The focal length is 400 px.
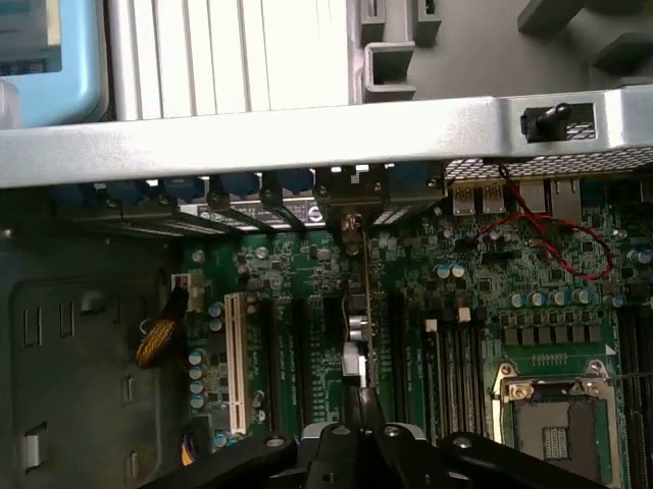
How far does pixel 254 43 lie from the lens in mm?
287

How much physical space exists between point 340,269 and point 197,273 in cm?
9.1

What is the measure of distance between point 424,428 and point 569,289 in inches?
5.00

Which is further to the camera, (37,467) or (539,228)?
(539,228)

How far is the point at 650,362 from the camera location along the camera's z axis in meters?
0.25

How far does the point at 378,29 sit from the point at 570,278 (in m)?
0.20

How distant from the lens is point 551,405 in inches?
9.78

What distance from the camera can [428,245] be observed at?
0.845ft

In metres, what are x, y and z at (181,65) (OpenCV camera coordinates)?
(-0.104, -0.132, 0.287)

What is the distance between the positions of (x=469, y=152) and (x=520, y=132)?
0.01 m

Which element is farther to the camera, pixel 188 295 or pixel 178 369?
pixel 178 369

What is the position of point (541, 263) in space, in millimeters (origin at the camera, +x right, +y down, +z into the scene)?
(137, 9, 254)

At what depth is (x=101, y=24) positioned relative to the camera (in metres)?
0.26

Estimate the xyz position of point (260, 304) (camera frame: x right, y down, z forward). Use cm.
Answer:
(-4.1, 3.5, 25.4)

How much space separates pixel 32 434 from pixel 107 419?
0.05 metres

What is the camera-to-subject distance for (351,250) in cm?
25.6

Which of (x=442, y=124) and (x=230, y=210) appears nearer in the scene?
(x=442, y=124)

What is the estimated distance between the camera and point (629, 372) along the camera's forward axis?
244 mm

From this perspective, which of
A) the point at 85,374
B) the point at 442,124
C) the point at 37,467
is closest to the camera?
the point at 442,124

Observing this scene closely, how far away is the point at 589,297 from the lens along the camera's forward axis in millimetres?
244

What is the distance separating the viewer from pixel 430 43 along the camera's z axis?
0.28m

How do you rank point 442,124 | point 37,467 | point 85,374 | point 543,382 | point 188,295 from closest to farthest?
1. point 442,124
2. point 37,467
3. point 85,374
4. point 188,295
5. point 543,382

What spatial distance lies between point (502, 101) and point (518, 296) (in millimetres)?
169
